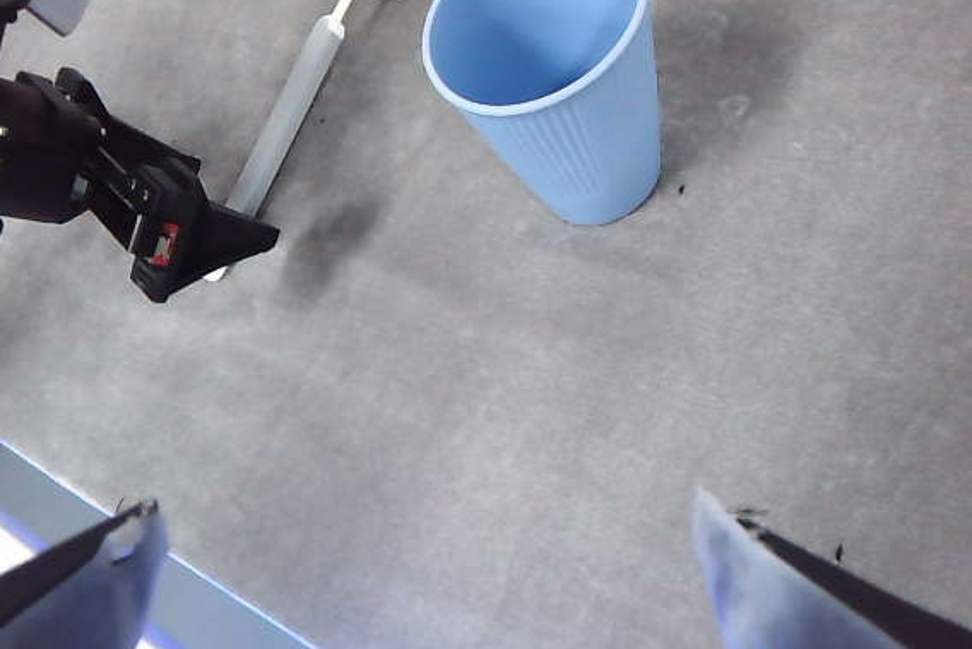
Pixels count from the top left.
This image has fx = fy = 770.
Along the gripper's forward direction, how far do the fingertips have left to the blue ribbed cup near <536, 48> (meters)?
about 0.237 m
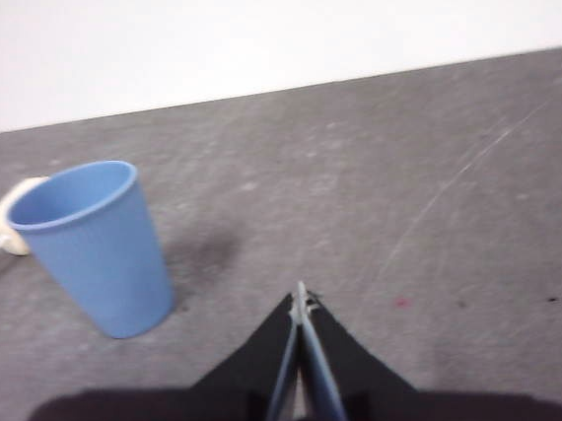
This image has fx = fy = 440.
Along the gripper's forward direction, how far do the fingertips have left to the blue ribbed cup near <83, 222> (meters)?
about 0.125 m
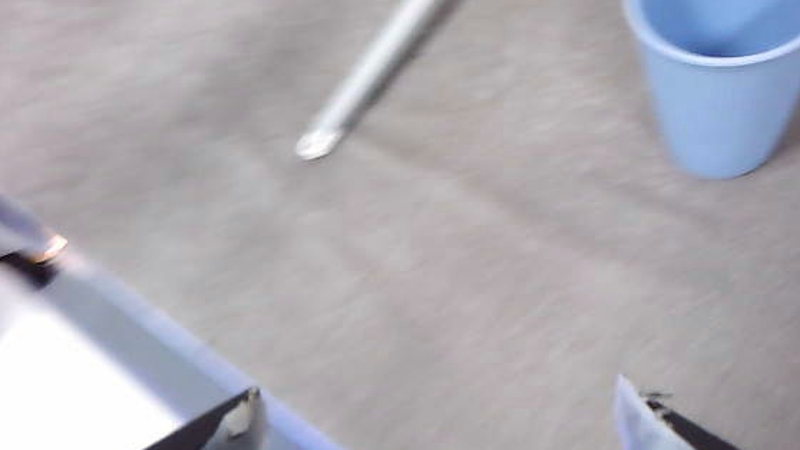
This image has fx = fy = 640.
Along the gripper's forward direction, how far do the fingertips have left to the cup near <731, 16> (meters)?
about 0.219 m
